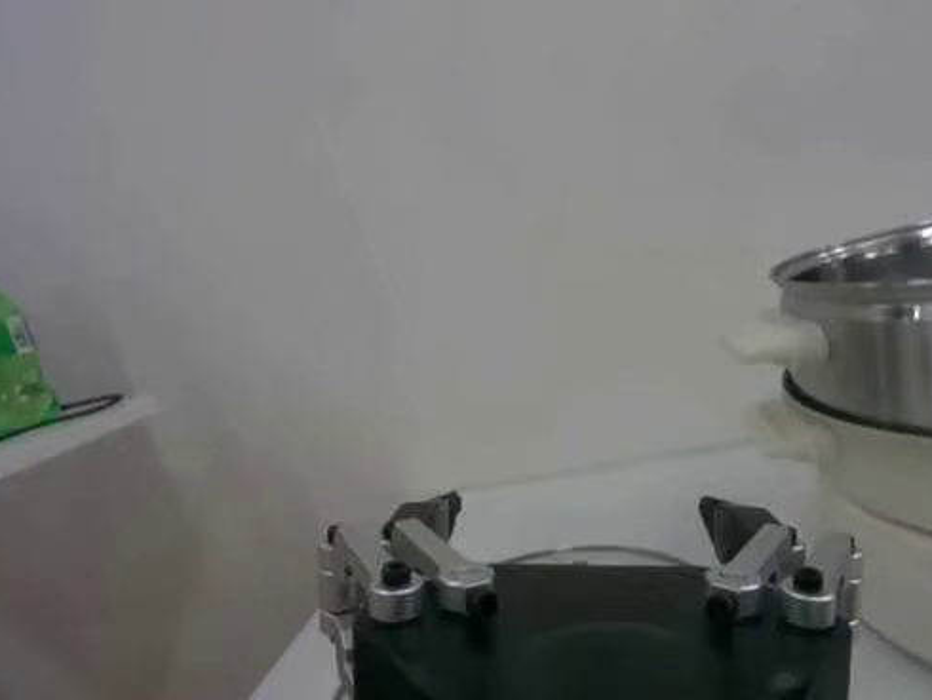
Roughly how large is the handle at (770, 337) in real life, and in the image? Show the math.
True size ~ 6.0 cm
Opposite edges: (723, 337), (824, 337)
Size in the image = 824 - 723 = 101 px
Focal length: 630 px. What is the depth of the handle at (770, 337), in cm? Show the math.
Distance = focal length * true size / size in the image = 630 * 6.0 / 101 = 37.4 cm
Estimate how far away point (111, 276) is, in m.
0.757
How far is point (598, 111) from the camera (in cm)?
64.0
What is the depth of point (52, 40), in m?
0.700
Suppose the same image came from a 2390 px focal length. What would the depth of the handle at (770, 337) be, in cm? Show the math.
Distance = focal length * true size / size in the image = 2390 * 6.0 / 101 = 142.0 cm
